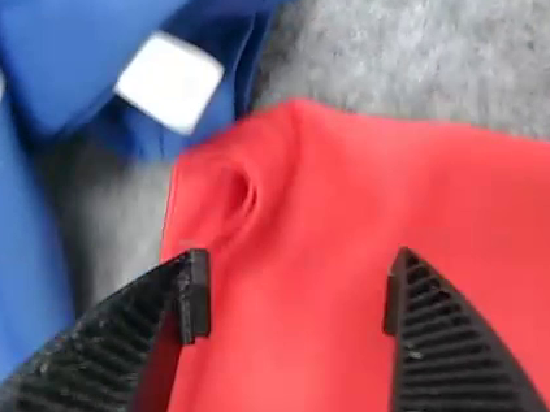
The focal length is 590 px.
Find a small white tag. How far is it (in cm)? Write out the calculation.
Position in the image: (170, 79)
Edge pixels: (133, 59), (207, 101)
Span in the image = sqrt((207 - 133)^2 + (101 - 59)^2) = 85 px
Actual span ≈ 1.5 cm
Distance from the camera = focal length * actual span / span in the image = 590 * 1.5 / 85 = 10.4 cm
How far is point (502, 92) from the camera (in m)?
0.149
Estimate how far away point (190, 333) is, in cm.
11.6
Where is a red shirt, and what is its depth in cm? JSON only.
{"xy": [303, 200], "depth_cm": 14.9}
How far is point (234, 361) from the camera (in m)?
0.154
